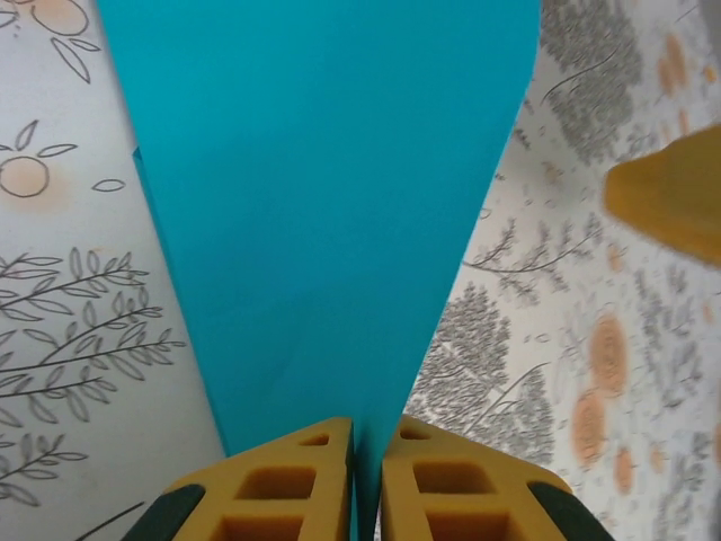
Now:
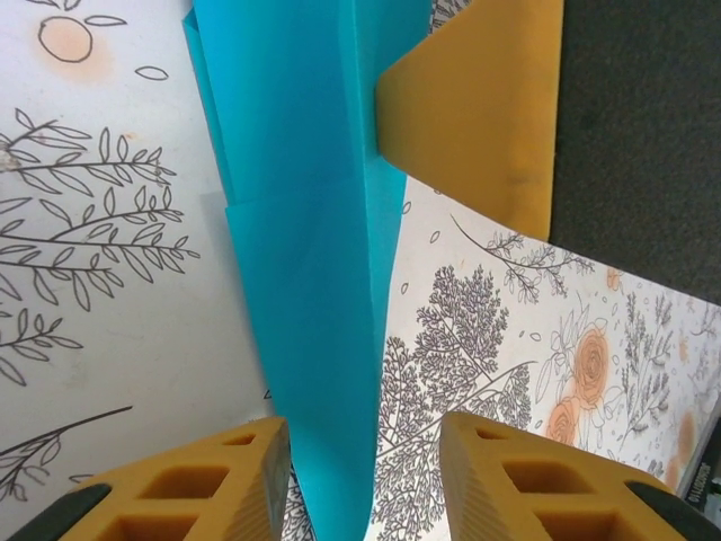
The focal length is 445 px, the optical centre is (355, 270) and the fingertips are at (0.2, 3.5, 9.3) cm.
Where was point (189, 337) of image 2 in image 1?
[189, 423]
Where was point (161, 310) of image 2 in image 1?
[157, 404]
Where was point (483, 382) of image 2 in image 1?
[496, 396]
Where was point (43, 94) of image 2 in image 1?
[11, 232]
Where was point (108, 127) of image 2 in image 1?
[76, 247]
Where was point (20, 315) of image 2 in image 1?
[23, 440]
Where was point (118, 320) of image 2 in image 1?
[117, 423]
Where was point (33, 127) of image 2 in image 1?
[6, 265]
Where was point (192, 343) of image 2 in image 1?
[192, 428]
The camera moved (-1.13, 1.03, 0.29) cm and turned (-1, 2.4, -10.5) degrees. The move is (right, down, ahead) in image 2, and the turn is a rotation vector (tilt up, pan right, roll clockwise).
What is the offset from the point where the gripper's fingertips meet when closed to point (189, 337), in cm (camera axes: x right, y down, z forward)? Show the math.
Same point in image 1: (189, 423)
Lens distortion: small
With the camera's turn undone = (189, 423) rotated by (1, -2.4, 10.5) degrees = (144, 382)
Disparity in x = 144 - 189 = -45 px
Pixels from centre = 144 - 355 = -211 px
Depth = (focal length × move right - pixels from centre × move ahead) / disparity = (445 × (-1.13) - (-211) × 0.29) / (-45) = (-502.85 - (-61.19)) / (-45) = -441.66 / (-45) = 9.8 cm
Right of the camera = (x - centre x) × depth / focal length = (189 - 355) × 9.8 / 445 = -3.7 cm
Down from the camera = (y - centre y) × depth / focal length = (337 - 270) × 9.8 / 445 = 1.5 cm
Offset = (right, down, depth) - fingertips = (-3.7, 1.5, 9.8) - (0.2, 3.5, 9.3) = (-3.9, -2.0, 0.5) cm
Between the fingers? maybe
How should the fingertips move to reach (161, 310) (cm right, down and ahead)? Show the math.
Same point in image 1: (157, 404)
Lens distortion: small
With the camera's turn undone = (157, 404) rotated by (1, -2.4, 10.5) degrees = (114, 358)
Disparity in y = 358 - 310 = 48 px
Pixels from centre = 358 - 270 = 88 px
Depth = (focal length × move down - pixels from centre × move ahead) / disparity = (445 × 1.03 - 88 × 0.29) / 48 = (458.35 - 25.52) / 48 = 432.83 / 48 = 9.0 cm
Right of the camera = (x - centre x) × depth / focal length = (161 - 355) × 9.0 / 445 = -3.9 cm
Down from the camera = (y - centre y) × depth / focal length = (310 - 270) × 9.0 / 445 = 0.8 cm
Offset = (right, down, depth) - fingertips = (-3.9, 0.8, 9.0) - (0.2, 3.5, 9.3) = (-4.1, -2.7, -0.3) cm
Between the fingers? no
